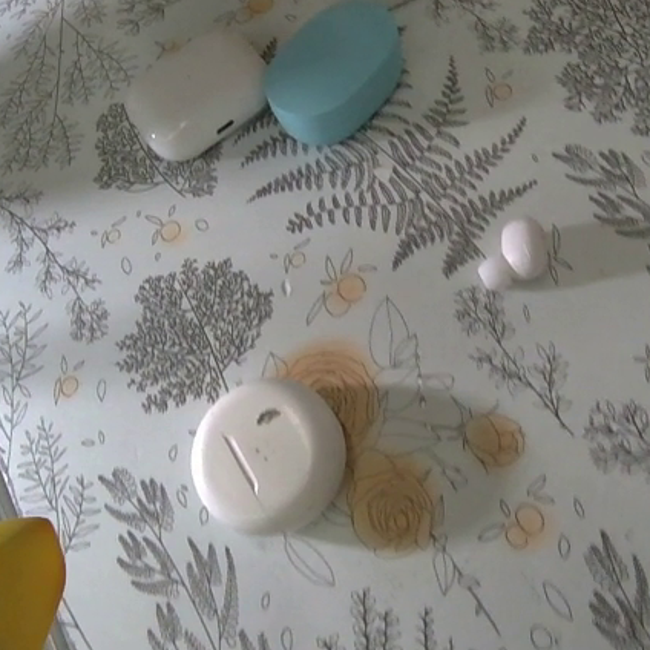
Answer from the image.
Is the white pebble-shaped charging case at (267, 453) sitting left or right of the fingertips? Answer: left
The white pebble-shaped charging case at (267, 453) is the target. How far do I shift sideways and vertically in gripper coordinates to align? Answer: left: 26mm, then down: 43mm
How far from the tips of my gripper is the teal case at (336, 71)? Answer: 183mm
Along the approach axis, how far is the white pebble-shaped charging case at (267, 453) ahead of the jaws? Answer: 78mm
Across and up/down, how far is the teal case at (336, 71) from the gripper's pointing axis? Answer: left: 6mm, then up: 60mm
